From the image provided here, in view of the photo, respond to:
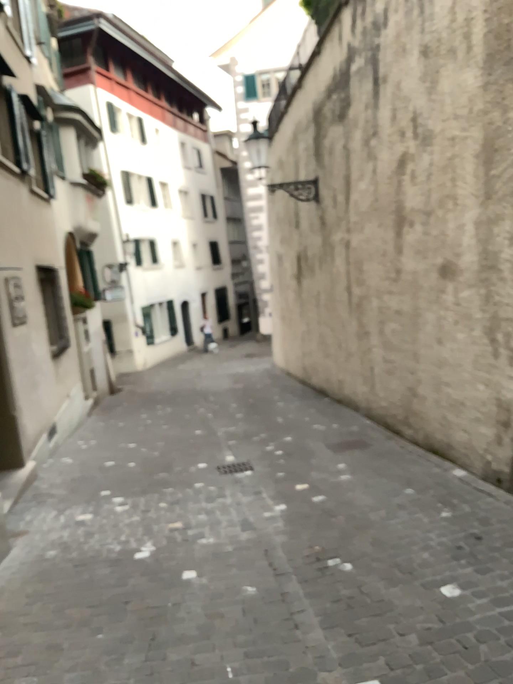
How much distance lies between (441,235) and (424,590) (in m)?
2.75

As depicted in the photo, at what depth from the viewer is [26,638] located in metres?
2.89

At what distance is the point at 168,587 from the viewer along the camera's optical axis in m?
3.34

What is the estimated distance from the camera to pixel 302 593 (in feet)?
10.2

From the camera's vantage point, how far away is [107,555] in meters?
3.90

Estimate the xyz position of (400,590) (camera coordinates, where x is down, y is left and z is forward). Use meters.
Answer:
(1.29, -0.74, 2.99)

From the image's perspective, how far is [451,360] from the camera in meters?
4.67

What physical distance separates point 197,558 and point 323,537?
0.84m

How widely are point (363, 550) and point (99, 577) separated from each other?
163 centimetres

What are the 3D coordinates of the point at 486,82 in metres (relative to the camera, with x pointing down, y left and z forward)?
(-1.77, -1.57, 3.98)

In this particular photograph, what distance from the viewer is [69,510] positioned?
4.96 meters

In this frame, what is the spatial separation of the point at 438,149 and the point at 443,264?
893 millimetres

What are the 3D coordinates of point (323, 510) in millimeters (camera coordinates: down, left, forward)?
(1279, -494, 4352)

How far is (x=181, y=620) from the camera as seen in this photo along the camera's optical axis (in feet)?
9.72

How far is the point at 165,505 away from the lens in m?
4.94

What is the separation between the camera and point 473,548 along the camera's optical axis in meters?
3.35
